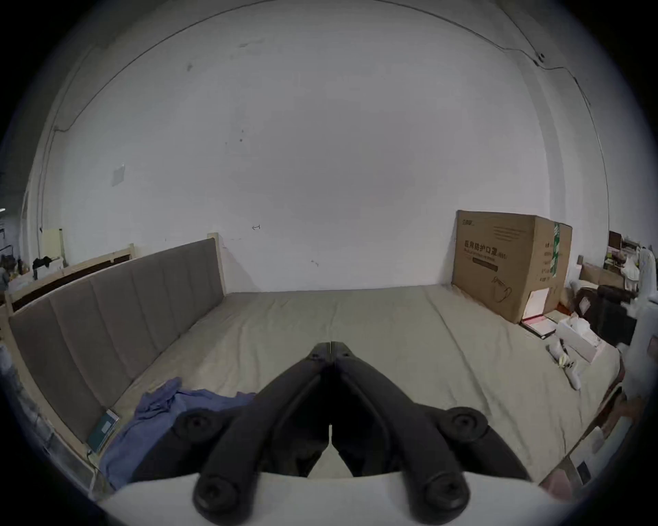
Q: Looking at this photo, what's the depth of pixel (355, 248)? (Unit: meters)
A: 1.094 meters
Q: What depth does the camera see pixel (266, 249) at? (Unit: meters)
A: 1.085 meters
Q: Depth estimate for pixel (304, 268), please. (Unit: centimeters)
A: 111.6 centimeters
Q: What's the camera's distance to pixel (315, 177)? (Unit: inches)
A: 39.1 inches
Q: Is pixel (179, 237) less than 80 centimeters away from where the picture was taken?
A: no
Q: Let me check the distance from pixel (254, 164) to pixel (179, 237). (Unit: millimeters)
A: 706 millimeters
